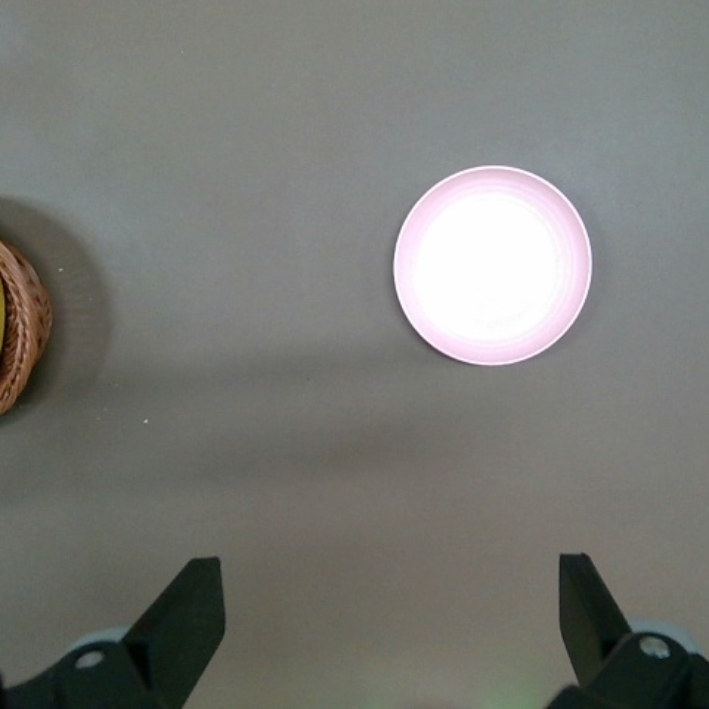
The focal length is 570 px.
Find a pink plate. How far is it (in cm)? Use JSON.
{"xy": [492, 266], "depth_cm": 58.3}
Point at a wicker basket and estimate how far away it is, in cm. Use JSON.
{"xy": [27, 296], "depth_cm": 54.6}
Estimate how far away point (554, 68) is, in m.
0.559
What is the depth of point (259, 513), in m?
0.642
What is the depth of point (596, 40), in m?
0.554
